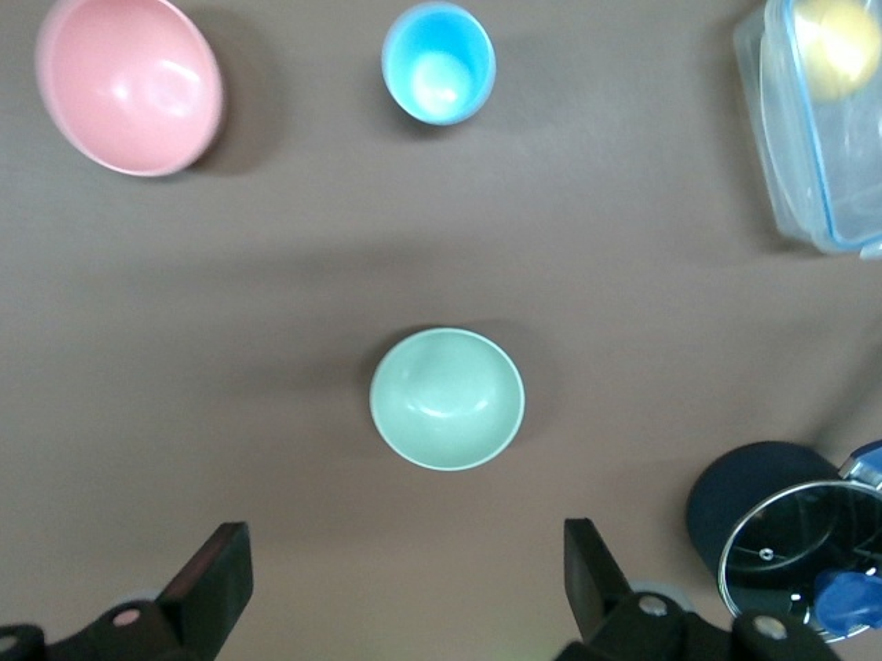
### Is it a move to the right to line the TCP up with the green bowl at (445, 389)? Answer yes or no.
yes

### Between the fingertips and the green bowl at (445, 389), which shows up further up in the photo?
In the photo, the green bowl at (445, 389) appears further up.

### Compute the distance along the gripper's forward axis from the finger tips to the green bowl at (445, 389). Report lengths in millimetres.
Close to 353 mm.

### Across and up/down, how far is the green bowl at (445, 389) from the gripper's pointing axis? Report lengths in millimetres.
You'd move 15 mm to the right and 36 mm down.

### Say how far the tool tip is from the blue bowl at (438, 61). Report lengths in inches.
15.4 in.

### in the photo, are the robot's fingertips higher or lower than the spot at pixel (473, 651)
The robot's fingertips are higher in the photo.

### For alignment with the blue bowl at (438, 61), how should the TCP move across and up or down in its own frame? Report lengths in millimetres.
The alignment correction needed for the blue bowl at (438, 61) in the gripper's own frame is 9 mm to the right and 249 mm up.

